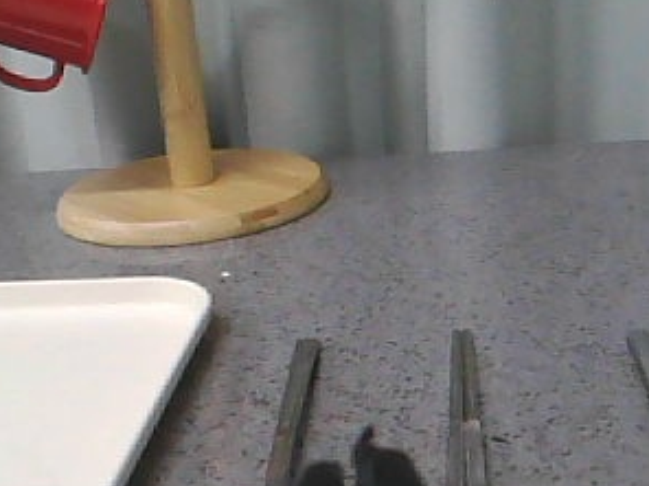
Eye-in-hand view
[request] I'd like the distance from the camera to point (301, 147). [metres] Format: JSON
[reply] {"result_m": 0.680}
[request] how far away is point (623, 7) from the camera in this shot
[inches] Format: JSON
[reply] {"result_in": 25.1}
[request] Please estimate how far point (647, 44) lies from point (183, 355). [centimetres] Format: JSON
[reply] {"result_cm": 38.6}
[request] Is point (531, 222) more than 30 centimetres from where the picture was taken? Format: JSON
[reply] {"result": true}
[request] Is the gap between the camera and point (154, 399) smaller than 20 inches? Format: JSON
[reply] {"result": true}
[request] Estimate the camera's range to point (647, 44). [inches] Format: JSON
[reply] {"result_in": 25.3}
